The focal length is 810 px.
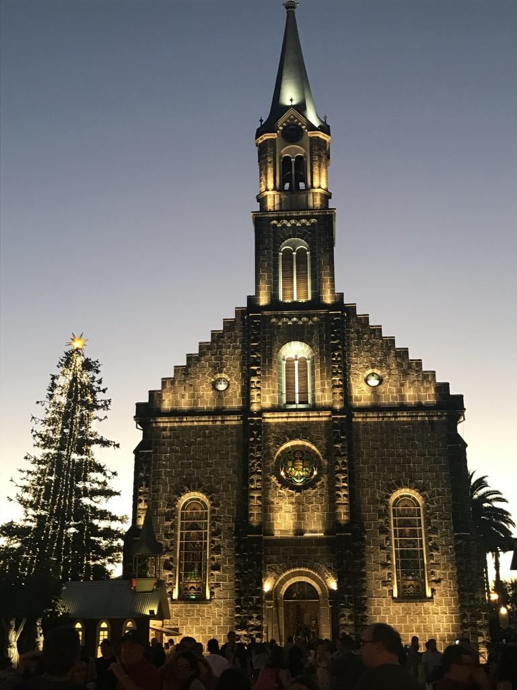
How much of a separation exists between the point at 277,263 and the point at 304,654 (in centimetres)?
2337

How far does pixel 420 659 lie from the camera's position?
73.9ft

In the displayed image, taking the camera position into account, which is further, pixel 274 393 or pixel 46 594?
pixel 274 393

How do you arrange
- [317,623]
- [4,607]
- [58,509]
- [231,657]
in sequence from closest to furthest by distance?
[231,657] < [4,607] < [317,623] < [58,509]

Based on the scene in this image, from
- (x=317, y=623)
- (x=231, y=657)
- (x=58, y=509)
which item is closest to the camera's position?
(x=231, y=657)

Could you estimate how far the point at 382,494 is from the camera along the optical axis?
35844 mm

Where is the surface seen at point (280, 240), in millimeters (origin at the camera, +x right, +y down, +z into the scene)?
(1090, -5183, 40594)

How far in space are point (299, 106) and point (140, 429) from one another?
19011 millimetres

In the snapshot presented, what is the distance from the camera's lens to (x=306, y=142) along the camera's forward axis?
42281 mm

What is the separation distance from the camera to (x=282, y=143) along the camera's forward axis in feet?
139

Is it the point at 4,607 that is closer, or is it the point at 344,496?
the point at 4,607

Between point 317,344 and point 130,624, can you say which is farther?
point 317,344

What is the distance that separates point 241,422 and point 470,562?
11.6 meters

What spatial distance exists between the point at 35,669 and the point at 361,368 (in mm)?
29943

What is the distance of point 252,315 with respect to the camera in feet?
128

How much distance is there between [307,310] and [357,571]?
12.2m

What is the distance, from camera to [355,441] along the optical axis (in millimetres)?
36750

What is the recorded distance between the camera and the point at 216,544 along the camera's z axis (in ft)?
117

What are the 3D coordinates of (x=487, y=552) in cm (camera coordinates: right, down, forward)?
(1551, 1405, 5528)

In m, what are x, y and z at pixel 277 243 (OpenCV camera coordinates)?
(0.92, -5.04, 40.56)

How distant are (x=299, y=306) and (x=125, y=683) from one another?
103 feet

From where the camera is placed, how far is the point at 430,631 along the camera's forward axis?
33.8m

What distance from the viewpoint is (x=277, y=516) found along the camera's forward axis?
3584 centimetres
